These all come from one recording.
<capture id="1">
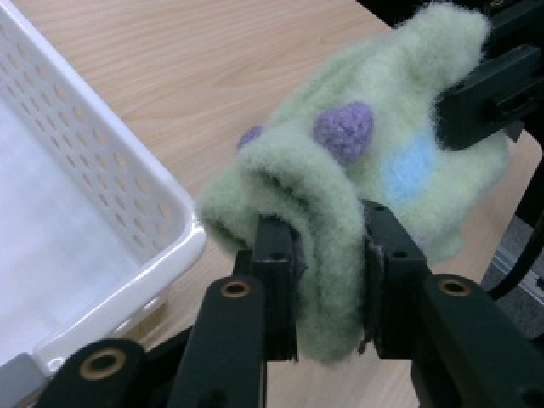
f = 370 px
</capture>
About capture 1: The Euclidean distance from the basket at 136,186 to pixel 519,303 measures 1111 mm.
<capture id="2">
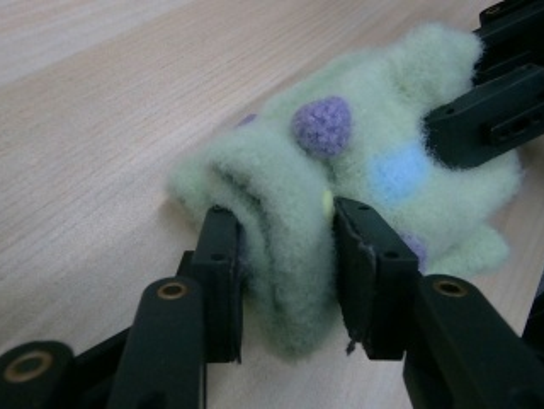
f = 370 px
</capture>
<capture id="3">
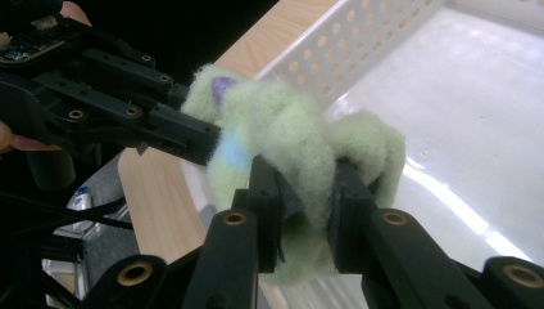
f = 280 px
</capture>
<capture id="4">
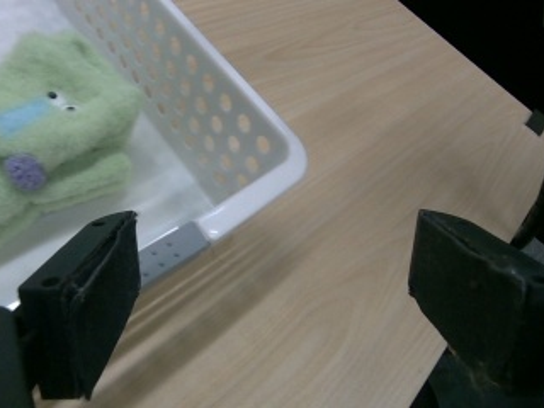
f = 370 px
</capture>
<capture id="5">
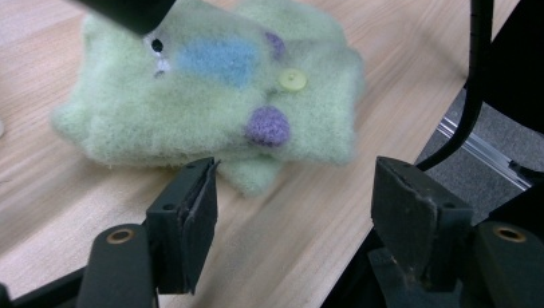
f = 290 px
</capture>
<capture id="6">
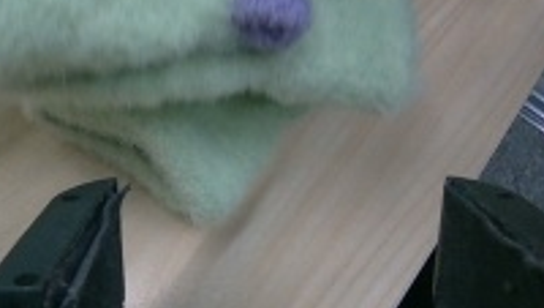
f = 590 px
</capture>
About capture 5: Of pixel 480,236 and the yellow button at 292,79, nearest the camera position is pixel 480,236.
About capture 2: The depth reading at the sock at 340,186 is 118 mm.
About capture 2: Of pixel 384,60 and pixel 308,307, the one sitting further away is pixel 384,60.
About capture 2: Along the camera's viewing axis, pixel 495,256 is 127 mm out.
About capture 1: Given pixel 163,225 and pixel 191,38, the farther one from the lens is pixel 191,38.
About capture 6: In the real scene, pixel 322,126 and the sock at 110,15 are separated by 87 mm, point to point.
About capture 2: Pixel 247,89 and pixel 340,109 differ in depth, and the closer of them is pixel 340,109.
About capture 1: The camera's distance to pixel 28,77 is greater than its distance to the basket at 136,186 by 31 mm.
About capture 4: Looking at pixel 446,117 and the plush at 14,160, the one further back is pixel 446,117.
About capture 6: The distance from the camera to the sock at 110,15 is 104 mm.
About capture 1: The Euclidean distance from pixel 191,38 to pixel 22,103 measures 163 mm.
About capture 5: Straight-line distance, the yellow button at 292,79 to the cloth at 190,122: 49 mm.
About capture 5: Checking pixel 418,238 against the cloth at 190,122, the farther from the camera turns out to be the cloth at 190,122.
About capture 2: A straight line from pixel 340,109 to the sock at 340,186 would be 24 mm long.
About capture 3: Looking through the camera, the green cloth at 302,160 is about 81 mm away.
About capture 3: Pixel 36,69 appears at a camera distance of 131 mm.
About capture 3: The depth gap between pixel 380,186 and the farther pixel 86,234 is 1252 mm.
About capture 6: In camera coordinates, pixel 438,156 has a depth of 185 mm.
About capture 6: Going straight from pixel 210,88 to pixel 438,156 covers 91 mm.
